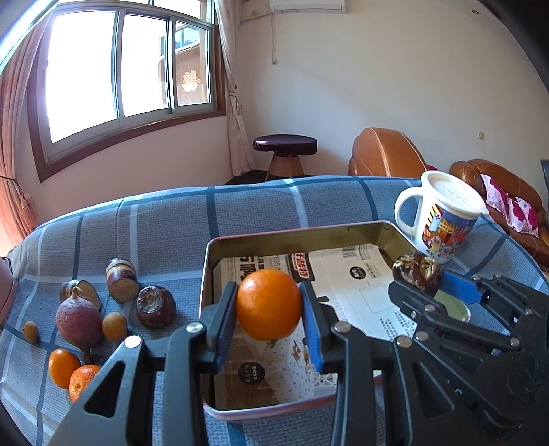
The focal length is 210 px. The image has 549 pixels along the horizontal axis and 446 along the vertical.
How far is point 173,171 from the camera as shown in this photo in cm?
145.1

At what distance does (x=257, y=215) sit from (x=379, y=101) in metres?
2.267

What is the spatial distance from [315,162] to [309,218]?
2.220 meters

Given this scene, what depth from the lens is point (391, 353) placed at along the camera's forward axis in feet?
0.201

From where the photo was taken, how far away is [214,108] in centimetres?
179.5

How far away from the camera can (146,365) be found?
2.33 inches

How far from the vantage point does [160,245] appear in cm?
22.4

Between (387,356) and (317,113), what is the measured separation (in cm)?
235.3

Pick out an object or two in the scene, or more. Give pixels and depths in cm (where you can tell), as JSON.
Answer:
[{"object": "purple-red rounded fruit", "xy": [78, 321]}, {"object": "blue checked cloth", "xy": [165, 220], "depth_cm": 23.1}]

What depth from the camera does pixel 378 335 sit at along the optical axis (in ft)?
0.480

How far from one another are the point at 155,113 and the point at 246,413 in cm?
168.5

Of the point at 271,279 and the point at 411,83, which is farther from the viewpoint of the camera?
the point at 411,83

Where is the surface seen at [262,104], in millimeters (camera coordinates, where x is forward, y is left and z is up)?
(2026, 62, 1458)

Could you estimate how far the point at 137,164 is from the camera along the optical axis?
1117 mm

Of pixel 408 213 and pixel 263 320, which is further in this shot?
pixel 408 213

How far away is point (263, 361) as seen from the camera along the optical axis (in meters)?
0.137

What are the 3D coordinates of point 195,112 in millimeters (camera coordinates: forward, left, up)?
(1546, 645, 1076)

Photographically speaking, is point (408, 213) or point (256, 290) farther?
point (408, 213)
